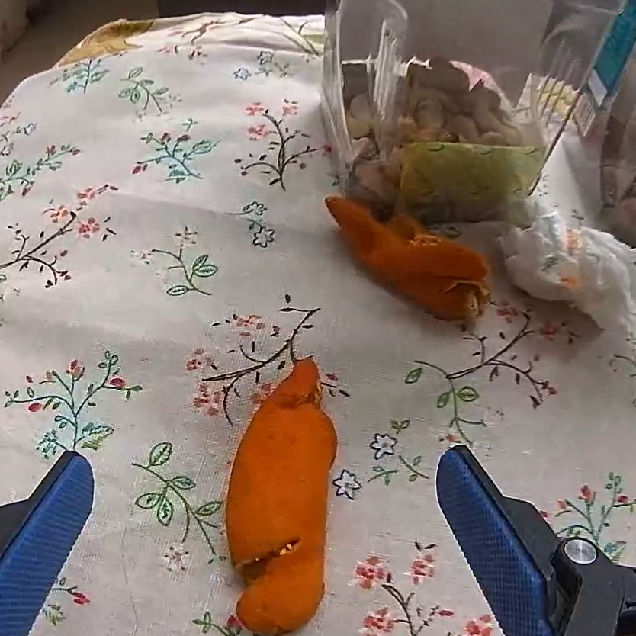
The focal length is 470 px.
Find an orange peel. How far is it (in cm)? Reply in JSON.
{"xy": [283, 509], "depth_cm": 12.8}
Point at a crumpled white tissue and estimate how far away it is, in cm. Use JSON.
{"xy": [573, 269], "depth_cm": 14.2}
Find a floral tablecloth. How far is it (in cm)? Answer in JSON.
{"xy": [92, 284], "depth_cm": 18.7}
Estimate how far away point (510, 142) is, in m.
0.15
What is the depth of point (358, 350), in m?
0.17
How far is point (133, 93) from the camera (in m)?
0.23
